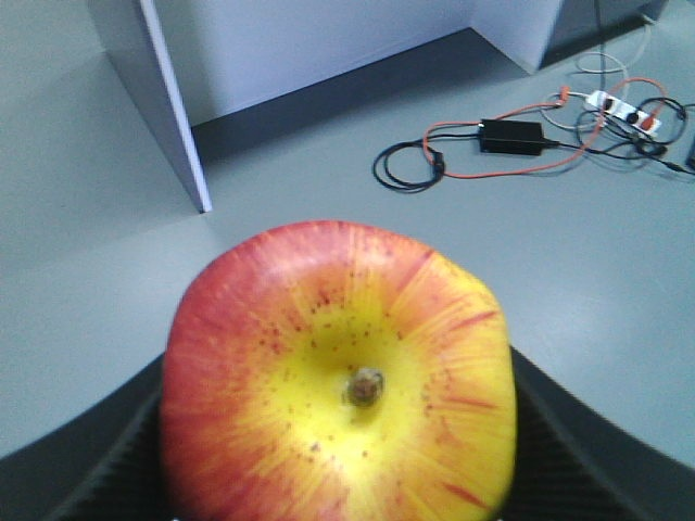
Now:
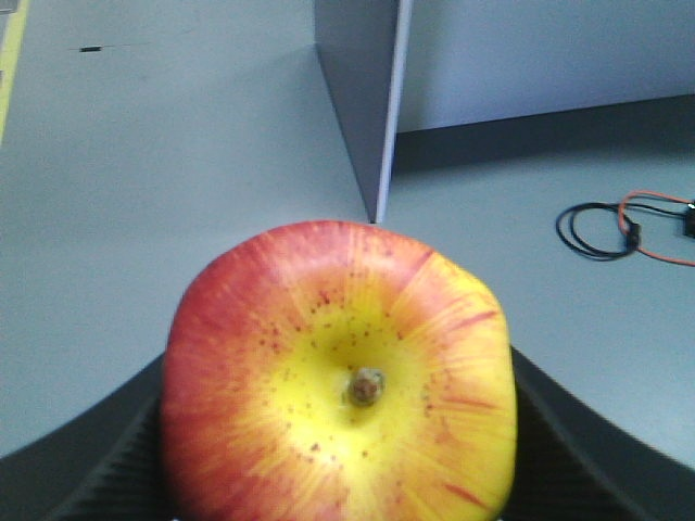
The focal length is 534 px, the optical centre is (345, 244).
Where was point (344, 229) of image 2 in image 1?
moved
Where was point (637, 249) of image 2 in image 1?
[444, 173]
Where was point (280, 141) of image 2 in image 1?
[89, 156]
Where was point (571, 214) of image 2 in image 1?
[384, 158]
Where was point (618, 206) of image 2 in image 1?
[422, 141]
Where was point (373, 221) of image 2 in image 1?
[202, 211]
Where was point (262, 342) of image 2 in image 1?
moved
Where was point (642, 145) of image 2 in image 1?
[432, 83]
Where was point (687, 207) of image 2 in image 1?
[478, 127]
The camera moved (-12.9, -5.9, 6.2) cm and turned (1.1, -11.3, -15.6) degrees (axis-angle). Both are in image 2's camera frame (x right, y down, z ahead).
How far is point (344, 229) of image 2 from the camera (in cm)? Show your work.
In image 1: it moved, so can't triangulate
Estimated depth ≈ 10.1 cm
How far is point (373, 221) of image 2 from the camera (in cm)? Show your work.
In image 1: (202, 211)
Lens distortion: small
Corrected for the turn = (202, 211) rotated by (-1.1, 11.3, 15.6) degrees = (322, 200)
Disparity in x = 322 - 373 = -51 px
Pixels from centre = 322 - 345 = -23 px
Depth = (focal length × move right - pixels from centre × move ahead) / disparity = (534 × (-12.9) - (-23) × 6.2) / (-51) = (-6888.6 - (-142.6)) / (-51) = -6746 / (-51) = 132.3 cm
